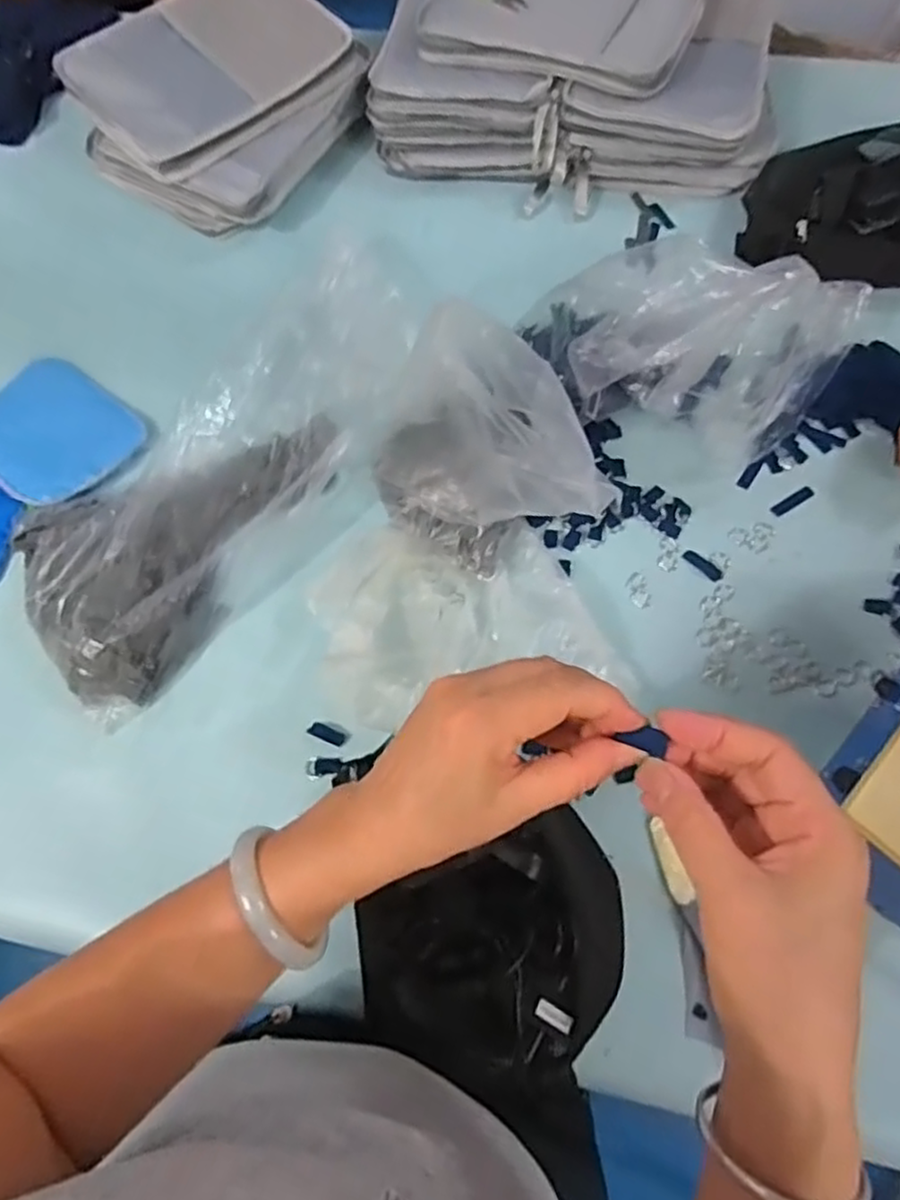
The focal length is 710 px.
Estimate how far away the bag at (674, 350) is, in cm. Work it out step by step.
Edges: (551, 292), (826, 384)
Real size ~ 29.0 cm
Size in the image = sqrt((826 - 551)**2 + (384 - 292)**2) = 290 px
Depth = focal length * real size / size in the image = 710 * 29.0 / 290 = 71.0 cm
